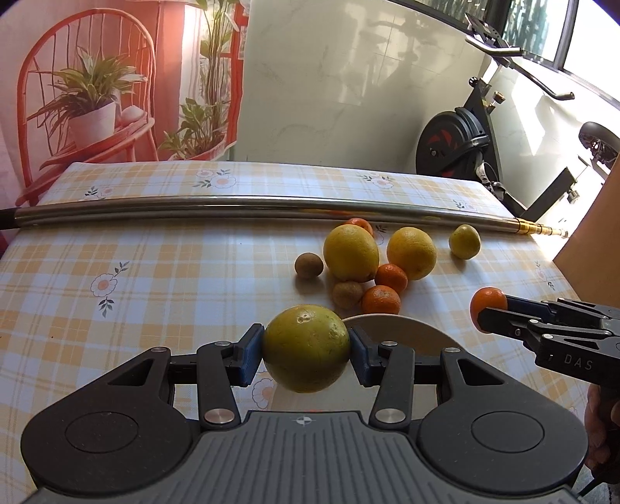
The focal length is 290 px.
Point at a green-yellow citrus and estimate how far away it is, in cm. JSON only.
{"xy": [306, 347], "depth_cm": 12.1}
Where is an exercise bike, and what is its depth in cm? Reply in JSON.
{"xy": [465, 144], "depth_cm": 100.9}
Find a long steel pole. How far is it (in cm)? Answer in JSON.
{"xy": [252, 206], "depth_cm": 33.8}
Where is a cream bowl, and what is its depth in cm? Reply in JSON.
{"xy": [403, 330], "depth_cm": 24.6}
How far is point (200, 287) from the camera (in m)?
0.267
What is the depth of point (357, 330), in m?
0.134
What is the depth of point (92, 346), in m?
0.198
